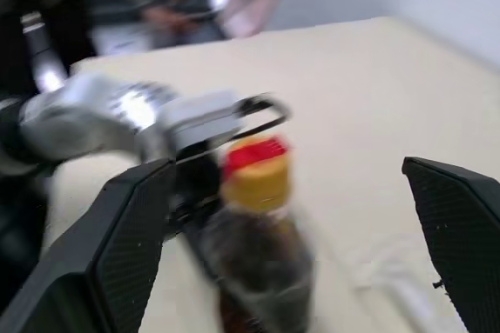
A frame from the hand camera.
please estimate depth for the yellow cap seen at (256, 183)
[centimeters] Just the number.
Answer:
14.1
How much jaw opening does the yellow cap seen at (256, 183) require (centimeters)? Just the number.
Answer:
2.8
